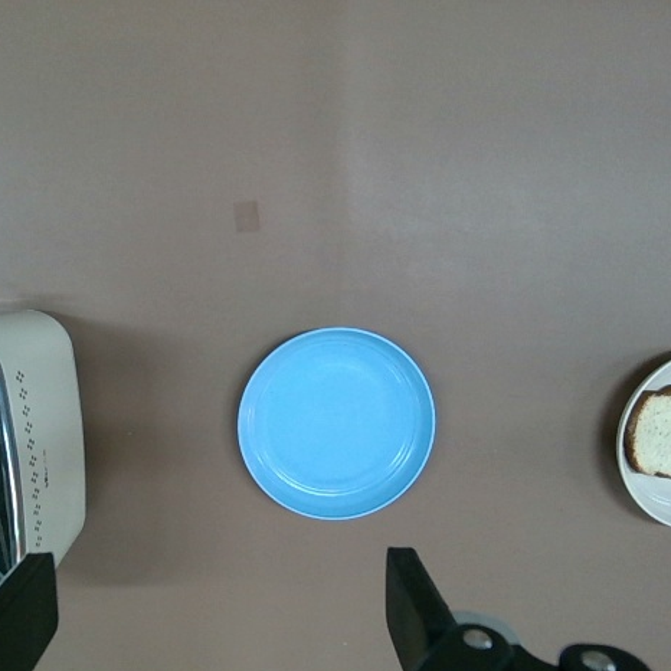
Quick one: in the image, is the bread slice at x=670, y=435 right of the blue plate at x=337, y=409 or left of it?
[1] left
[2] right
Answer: [2]
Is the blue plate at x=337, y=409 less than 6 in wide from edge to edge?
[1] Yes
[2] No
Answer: [2]
